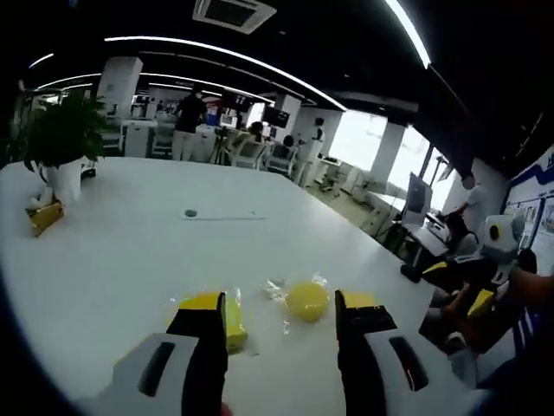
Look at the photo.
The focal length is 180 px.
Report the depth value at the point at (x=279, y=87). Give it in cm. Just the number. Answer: 527.7
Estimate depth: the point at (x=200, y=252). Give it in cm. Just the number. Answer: 37.0
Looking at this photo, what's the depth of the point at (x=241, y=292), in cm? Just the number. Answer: 31.4
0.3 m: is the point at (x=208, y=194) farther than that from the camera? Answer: yes
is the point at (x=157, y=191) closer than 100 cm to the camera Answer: yes
